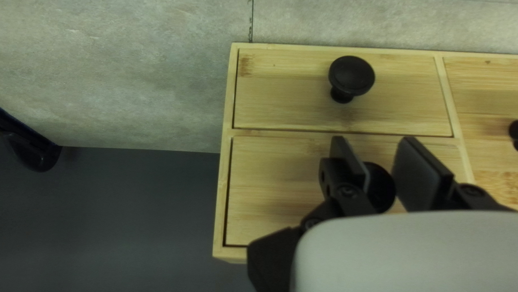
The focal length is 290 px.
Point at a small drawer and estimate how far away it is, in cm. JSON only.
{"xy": [285, 101], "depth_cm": 20.2}
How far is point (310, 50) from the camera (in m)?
0.23
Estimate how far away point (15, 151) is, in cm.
38.9
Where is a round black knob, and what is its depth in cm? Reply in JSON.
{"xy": [351, 72], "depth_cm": 18.9}
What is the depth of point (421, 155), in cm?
13.4
